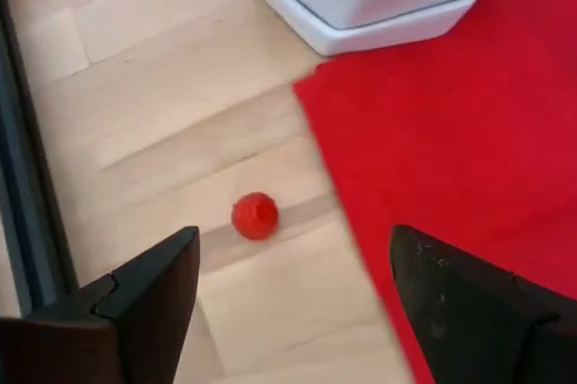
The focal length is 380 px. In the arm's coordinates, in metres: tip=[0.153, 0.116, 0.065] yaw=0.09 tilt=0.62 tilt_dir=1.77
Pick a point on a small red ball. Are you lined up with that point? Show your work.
Small red ball: pixel (255, 216)
Where the gripper would land if it went straight down: (284, 258)
Error right in the image: about -0.012 m
Error up in the image: about 0.018 m
Image right, in the arm's axes = (cos(yaw), sin(yaw)) = (cos(0.09), sin(0.09)) = (0.996, 0.090)
Image up, in the arm's axes = (-sin(yaw), cos(yaw)) = (-0.090, 0.996)
Move = error right * image right + error up * image up = -0.012 * (0.996, 0.090) + 0.018 * (-0.090, 0.996) = (-0.014, 0.017) m
Goal = tip + move = (0.153, 0.116) + (-0.014, 0.017) = (0.139, 0.133) m
Length of the move = sqrt((-0.014)^2 + 0.017^2) = 0.022 m
Lined up (within 0.02 m)? 0.022 >= 0.02, so no
